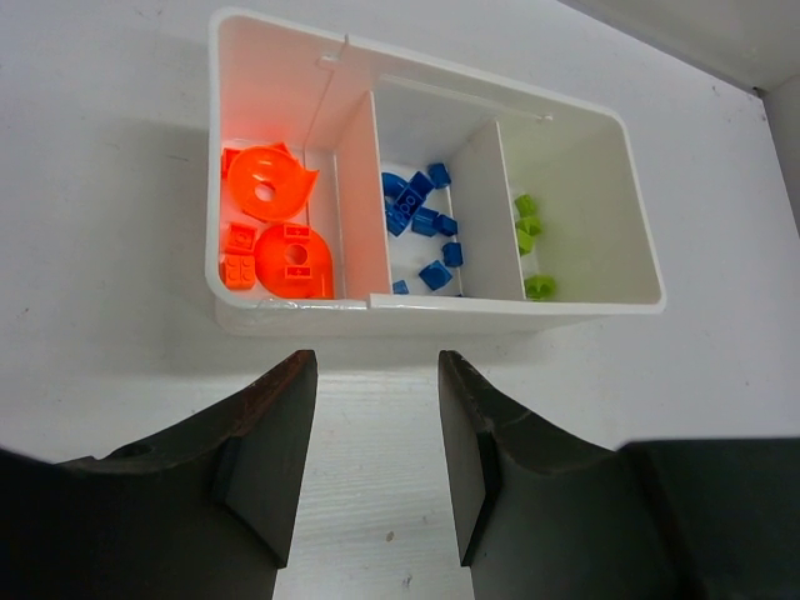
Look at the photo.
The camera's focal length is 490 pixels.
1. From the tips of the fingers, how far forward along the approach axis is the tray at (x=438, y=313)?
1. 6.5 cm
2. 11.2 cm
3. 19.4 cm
1
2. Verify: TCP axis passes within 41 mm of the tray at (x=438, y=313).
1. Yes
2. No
2
